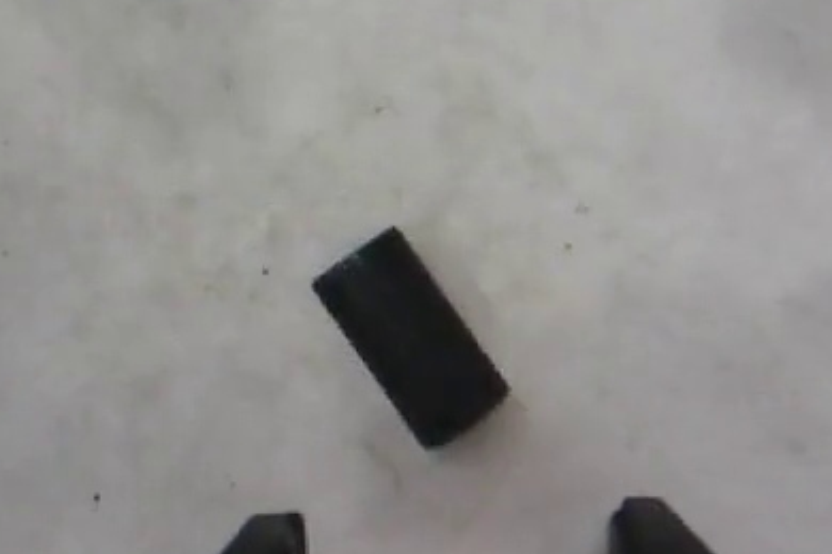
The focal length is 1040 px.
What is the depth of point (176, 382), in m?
0.19
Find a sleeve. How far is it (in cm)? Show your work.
Position in the image: (410, 335)
Edges: (351, 252), (473, 427)
Size in the image = √((473 − 351)² + (427 − 252)²) = 213 px
Actual size ≈ 3.7 cm
Distance = focal length × actual size ÷ size in the image = 1040 × 3.7 ÷ 213 = 18.1 cm
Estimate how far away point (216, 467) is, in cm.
19.1
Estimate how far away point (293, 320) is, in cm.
18.8
